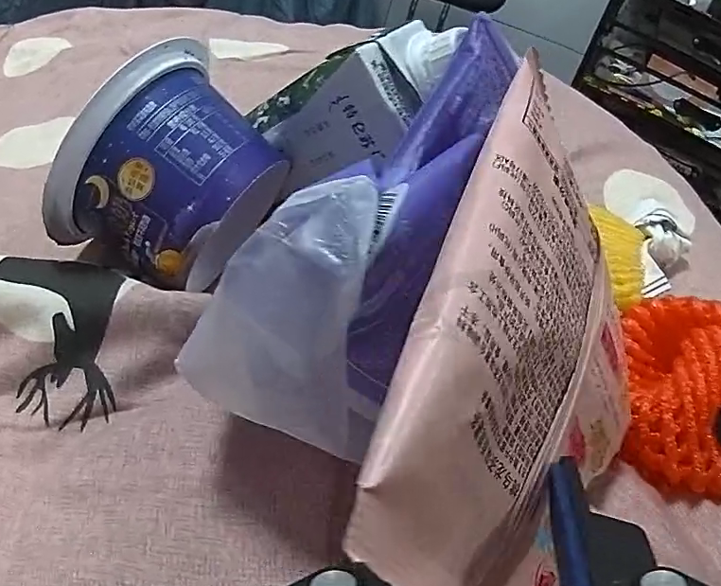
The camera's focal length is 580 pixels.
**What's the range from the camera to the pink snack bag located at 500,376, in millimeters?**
90mm

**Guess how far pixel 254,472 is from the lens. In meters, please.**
0.161m

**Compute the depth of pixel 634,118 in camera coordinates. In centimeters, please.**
70.3cm

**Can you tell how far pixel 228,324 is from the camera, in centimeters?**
11.7cm

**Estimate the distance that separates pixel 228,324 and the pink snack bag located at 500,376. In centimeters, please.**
5.7cm

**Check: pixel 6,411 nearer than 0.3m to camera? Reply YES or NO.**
YES

